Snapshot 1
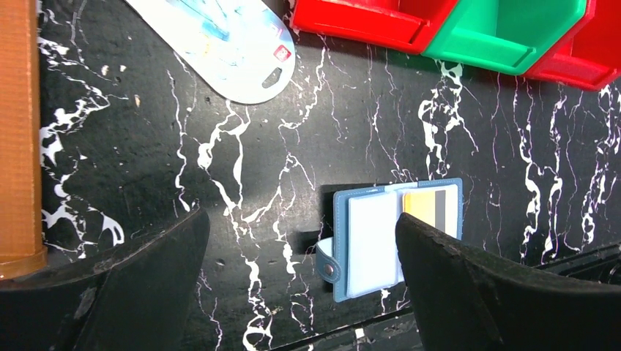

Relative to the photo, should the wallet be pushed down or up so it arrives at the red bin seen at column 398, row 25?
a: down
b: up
b: up
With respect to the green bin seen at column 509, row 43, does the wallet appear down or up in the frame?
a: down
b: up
a: down
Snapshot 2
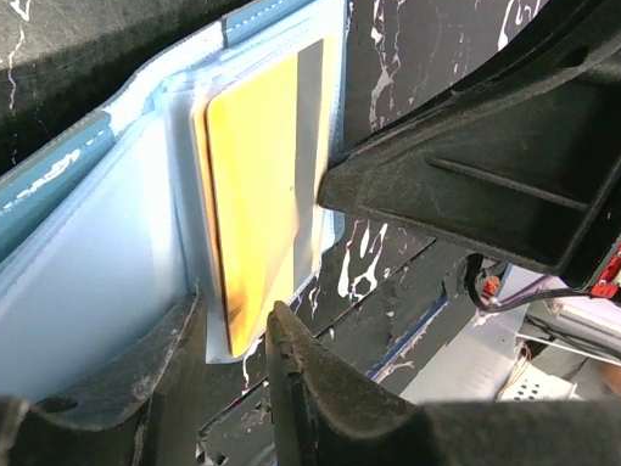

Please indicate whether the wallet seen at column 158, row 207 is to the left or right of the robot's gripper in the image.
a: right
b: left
b: left
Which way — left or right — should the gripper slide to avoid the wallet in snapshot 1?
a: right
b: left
b: left
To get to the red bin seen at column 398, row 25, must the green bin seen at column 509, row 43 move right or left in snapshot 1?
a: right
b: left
b: left
